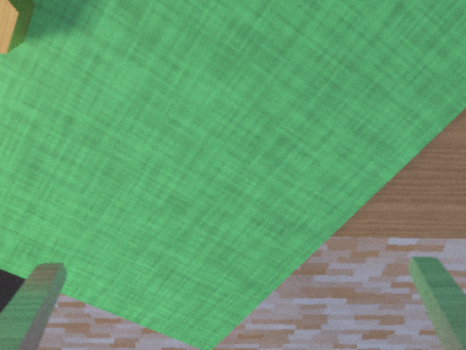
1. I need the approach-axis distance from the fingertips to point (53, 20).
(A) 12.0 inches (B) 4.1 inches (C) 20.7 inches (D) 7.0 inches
(B) 4.1 inches
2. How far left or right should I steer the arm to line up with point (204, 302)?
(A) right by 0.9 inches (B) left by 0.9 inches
(B) left by 0.9 inches
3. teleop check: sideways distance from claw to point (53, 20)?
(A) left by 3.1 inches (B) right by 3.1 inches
(A) left by 3.1 inches
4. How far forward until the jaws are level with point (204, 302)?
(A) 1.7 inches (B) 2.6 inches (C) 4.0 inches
(C) 4.0 inches
